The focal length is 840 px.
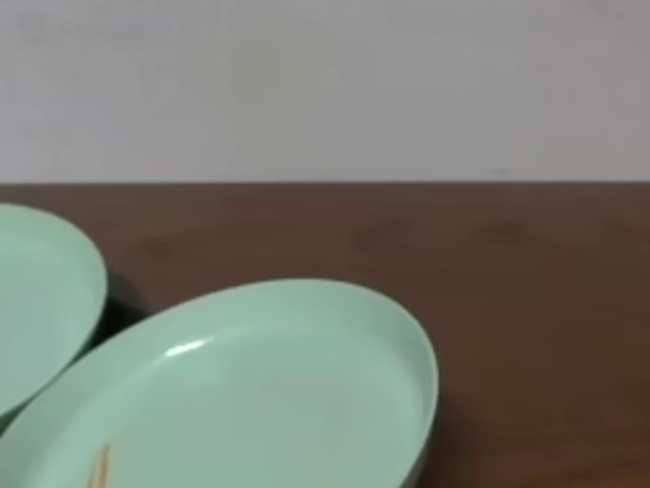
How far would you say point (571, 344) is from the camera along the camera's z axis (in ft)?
1.414

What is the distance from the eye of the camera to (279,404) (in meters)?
0.349

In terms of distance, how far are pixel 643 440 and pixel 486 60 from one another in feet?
0.999

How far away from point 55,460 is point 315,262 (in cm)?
22.3

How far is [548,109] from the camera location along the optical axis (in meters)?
0.595

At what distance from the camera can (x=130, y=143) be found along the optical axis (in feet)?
2.016

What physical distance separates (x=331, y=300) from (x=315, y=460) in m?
0.074

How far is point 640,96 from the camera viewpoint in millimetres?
590

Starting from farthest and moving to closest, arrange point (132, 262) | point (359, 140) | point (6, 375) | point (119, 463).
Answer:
point (359, 140), point (132, 262), point (6, 375), point (119, 463)

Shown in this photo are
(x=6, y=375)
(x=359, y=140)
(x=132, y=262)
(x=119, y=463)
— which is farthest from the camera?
(x=359, y=140)

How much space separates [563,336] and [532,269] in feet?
0.238

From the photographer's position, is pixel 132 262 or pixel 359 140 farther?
pixel 359 140

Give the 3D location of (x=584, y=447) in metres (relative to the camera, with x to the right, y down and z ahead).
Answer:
(0.114, 0.089, 0.360)

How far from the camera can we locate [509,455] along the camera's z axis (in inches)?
14.03

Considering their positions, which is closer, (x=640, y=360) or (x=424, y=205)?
(x=640, y=360)

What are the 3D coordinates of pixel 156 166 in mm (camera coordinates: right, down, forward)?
(-124, -56, 622)

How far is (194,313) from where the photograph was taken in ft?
1.245

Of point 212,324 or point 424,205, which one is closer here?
point 212,324

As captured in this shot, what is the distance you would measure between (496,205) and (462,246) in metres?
0.070

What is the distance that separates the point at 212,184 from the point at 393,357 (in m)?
0.322

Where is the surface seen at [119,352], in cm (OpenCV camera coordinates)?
(-9.1, 4.8, 37.0)

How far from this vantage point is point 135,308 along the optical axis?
1.439ft

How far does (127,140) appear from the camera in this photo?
613mm
